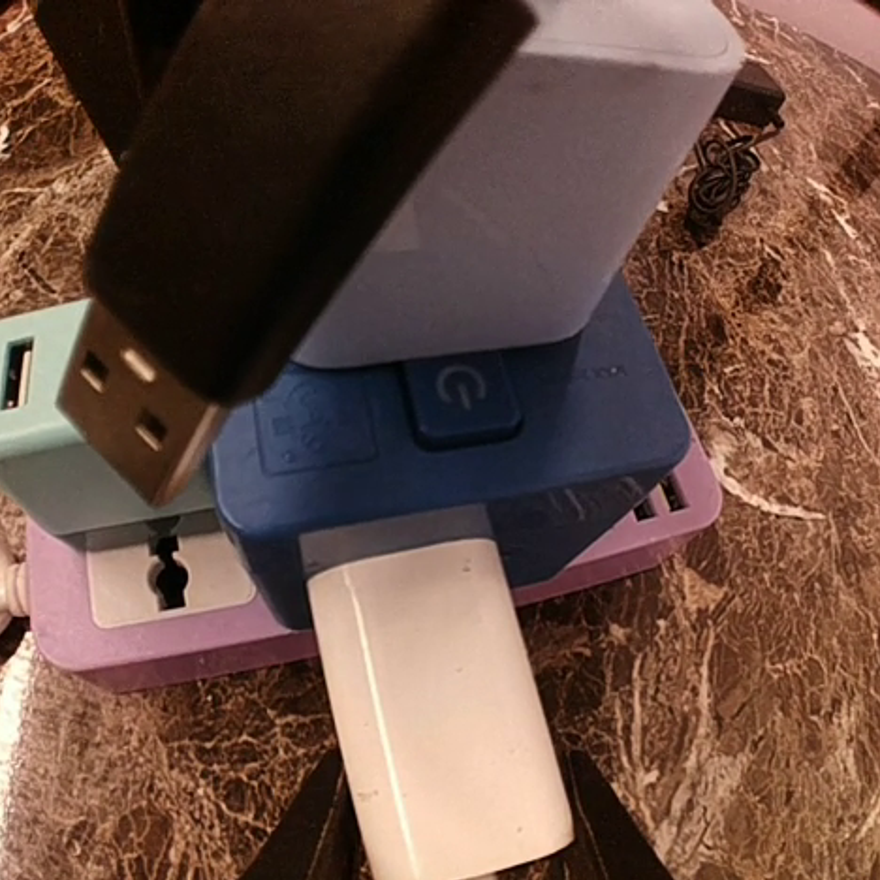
If the gripper's fingertips are the origin and the axes are the camera's (x right, y up, z backward), what are the white plug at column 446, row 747's coordinates in centimetres?
(-0.2, 1.6, 2.0)
